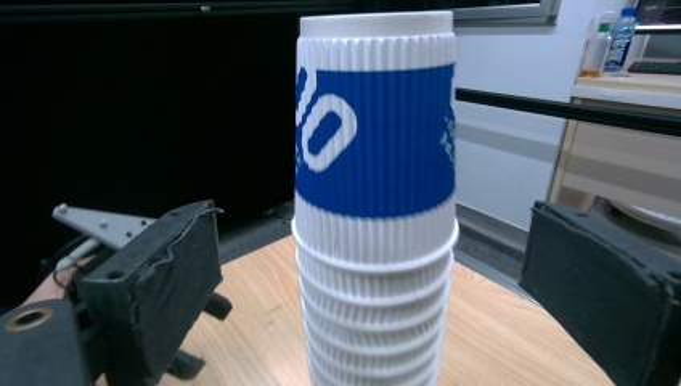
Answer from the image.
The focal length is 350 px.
In this image, which is closer: the surface at (130, 179) or the surface at (381, 346)?
a. the surface at (130, 179)
b. the surface at (381, 346)
b.
With the surface at (553, 103) as zero, what's the depth of the surface at (527, 127)?
a. 373 millimeters
b. 731 millimeters
a.
Is the surface at (452, 209) more in the foreground than the surface at (530, 172)?
a. No
b. Yes
b.
